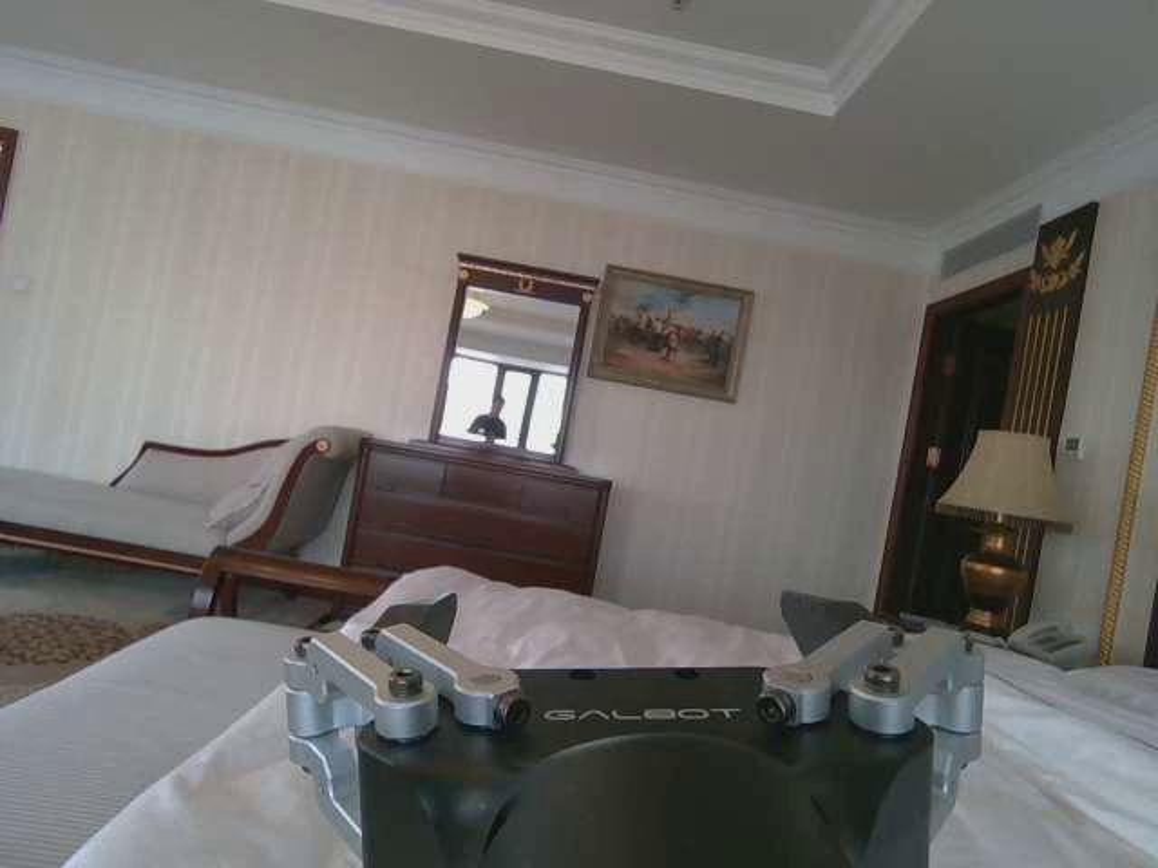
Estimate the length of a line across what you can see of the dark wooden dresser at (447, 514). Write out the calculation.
Real size: about 108.2 cm
Edges: (353, 503), (599, 534)
Apparent size = sqrt((599 - 353)^2 + (534 - 503)^2) = 248 px
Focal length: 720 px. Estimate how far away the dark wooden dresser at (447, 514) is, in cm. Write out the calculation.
Distance from the camera = focal length * real size / apparent size = 720 * 108.2 / 248 = 314.1 cm
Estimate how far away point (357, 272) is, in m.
3.535
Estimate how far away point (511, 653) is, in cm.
121.2
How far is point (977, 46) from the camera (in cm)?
222.5
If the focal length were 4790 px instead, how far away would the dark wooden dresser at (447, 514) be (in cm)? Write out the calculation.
Distance from the camera = focal length * real size / apparent size = 4790 * 108.2 / 248 = 2089.8 cm
